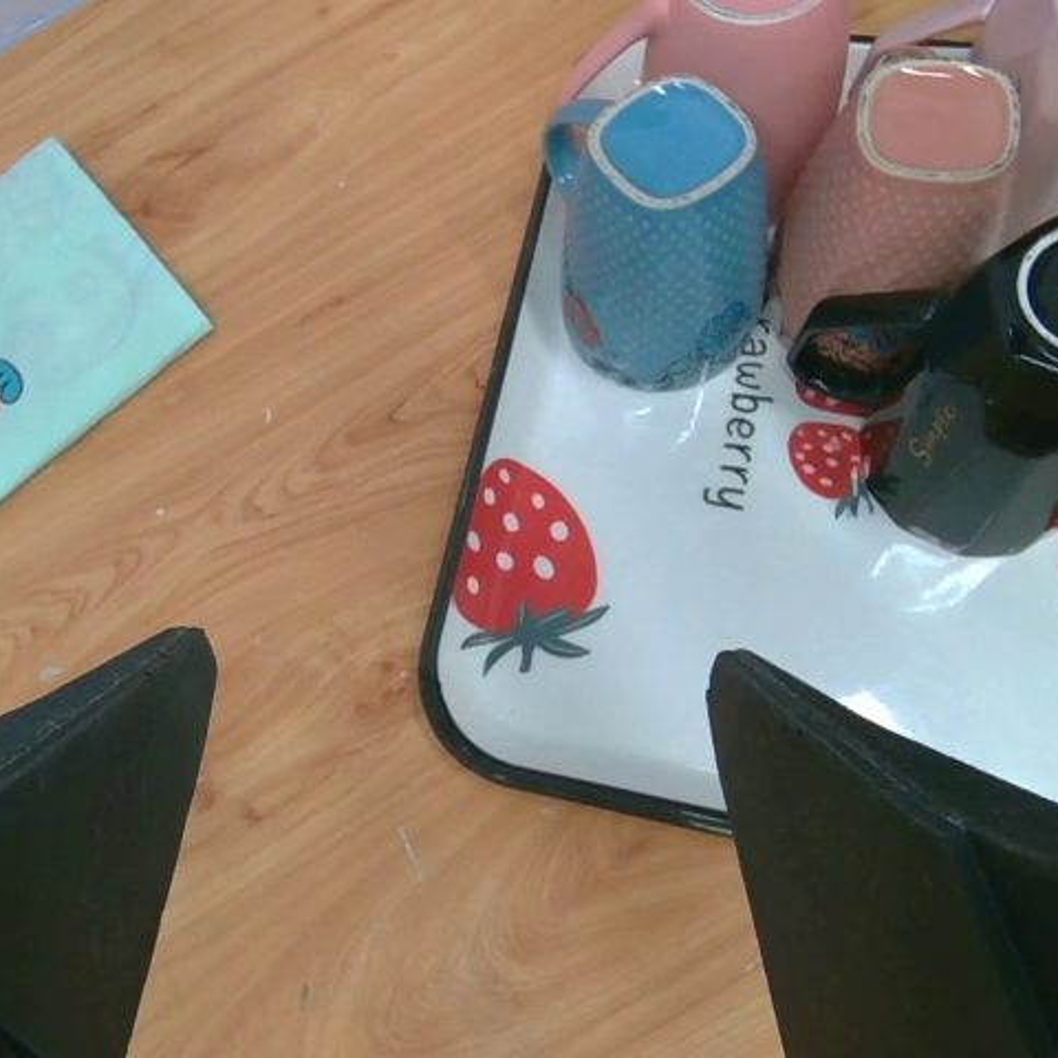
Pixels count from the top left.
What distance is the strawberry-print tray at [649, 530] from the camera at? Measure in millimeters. Somewhere near 381mm.
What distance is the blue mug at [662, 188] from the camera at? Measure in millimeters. Somewhere near 310mm.
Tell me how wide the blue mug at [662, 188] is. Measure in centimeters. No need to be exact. Close to 7cm.
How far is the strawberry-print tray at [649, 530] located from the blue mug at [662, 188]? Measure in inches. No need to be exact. I'd say 5in.
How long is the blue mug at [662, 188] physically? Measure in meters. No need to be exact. 0.12m end to end.
